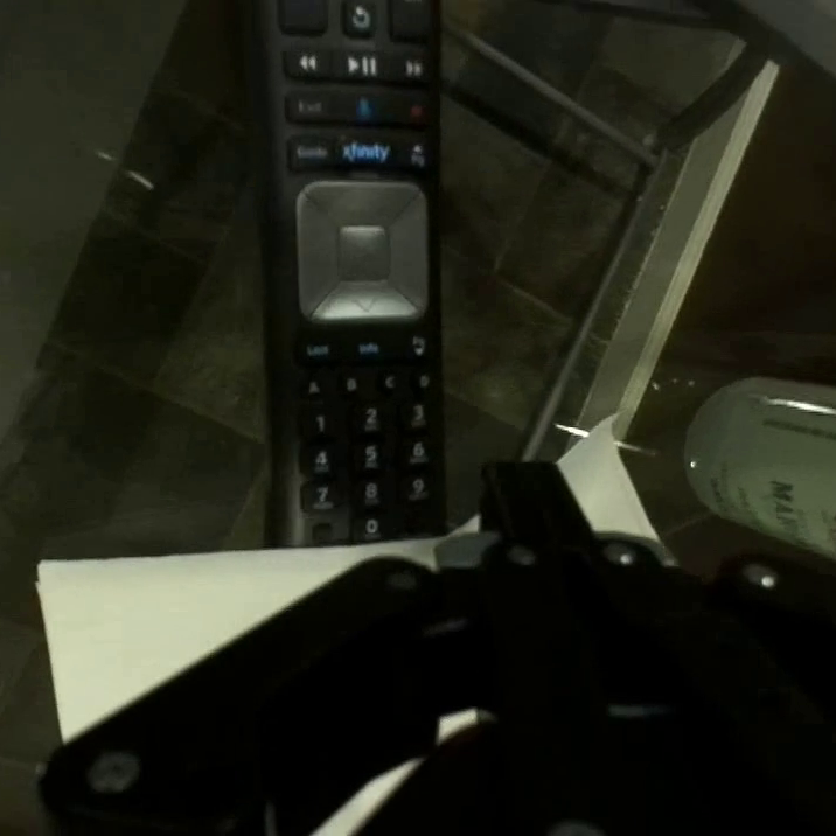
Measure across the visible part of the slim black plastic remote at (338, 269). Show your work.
Actual span: about 4.4 cm
Edges: (265, 270), (437, 268)
Span in pixels = sqrt((437 - 265)^2 + (270 - 268)^2) = 172 px
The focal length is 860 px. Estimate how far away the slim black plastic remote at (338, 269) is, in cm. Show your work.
Depth = focal length * actual span / span in pixels = 860 * 4.4 / 172 = 22.0 cm
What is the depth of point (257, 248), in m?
0.227
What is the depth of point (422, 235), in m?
0.218
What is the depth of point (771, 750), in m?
0.079
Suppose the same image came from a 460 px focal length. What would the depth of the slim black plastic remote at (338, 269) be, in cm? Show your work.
Depth = focal length * actual span / span in pixels = 460 * 4.4 / 172 = 11.8 cm
